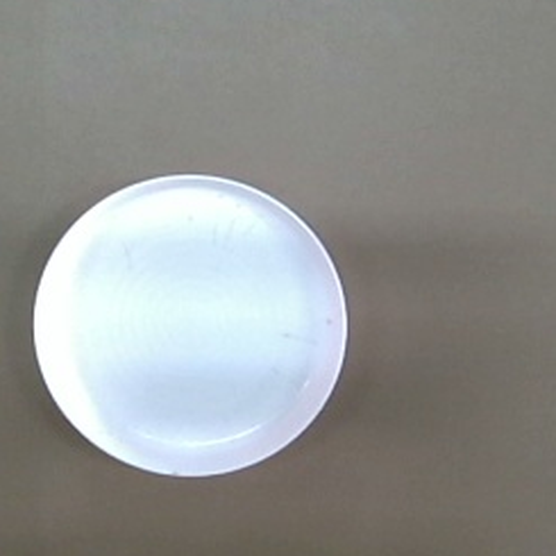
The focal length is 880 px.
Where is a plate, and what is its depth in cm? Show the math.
Position in the image: (189, 302)
Edges: (35, 325), (346, 325)
Span in the image = 346 - 35 = 311 px
Physical span ~ 18.5 cm
Depth = focal length * physical span / span in the image = 880 * 18.5 / 311 = 52.3 cm
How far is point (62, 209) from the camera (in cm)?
52.1
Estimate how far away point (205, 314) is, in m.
0.535
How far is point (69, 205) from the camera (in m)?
0.521
